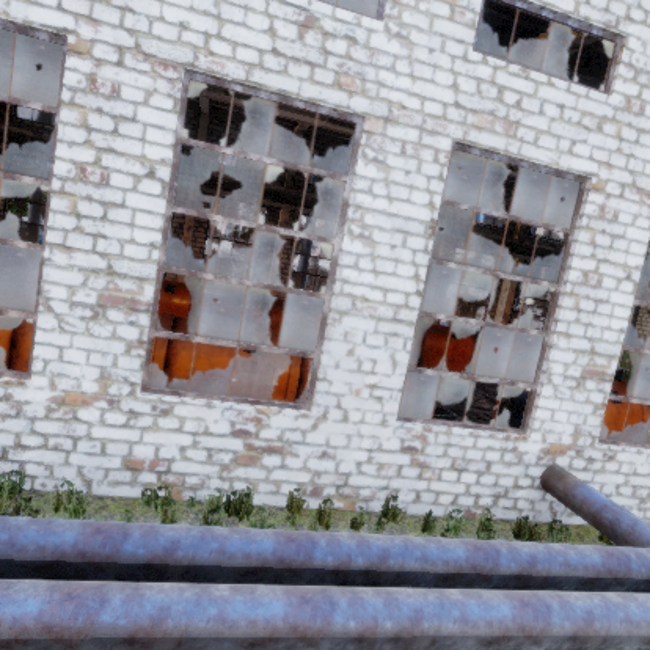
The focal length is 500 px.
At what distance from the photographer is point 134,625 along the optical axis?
13.9 feet

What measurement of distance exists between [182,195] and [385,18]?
18889 mm

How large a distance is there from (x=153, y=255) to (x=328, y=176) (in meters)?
3.15

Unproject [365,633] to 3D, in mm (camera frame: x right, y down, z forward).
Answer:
(382, 2902, 4652)

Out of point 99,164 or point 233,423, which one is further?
point 233,423

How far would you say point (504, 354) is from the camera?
25.0 meters

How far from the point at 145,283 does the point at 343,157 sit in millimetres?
20470

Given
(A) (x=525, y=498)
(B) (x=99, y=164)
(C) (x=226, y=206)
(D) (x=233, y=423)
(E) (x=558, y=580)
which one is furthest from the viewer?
(C) (x=226, y=206)

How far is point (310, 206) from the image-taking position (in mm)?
25540

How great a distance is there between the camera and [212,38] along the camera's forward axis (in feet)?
25.5

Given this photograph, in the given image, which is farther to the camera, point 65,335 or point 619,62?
point 619,62

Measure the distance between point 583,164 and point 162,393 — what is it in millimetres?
8629

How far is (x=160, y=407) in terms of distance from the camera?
840cm

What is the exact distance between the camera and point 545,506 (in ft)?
33.5

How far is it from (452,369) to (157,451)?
60.4ft

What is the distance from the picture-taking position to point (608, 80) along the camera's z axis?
362 inches

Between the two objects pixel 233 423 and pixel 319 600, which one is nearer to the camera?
pixel 319 600

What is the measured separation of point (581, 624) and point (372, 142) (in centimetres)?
730

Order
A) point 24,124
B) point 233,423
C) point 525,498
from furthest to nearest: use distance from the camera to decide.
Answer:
point 24,124
point 525,498
point 233,423

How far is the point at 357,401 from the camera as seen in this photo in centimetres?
905

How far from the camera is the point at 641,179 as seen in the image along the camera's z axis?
31.3 feet

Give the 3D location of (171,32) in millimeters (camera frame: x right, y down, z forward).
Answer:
(-2262, -4343, 7642)

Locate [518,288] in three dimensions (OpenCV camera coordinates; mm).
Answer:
(12021, -2251, 30687)
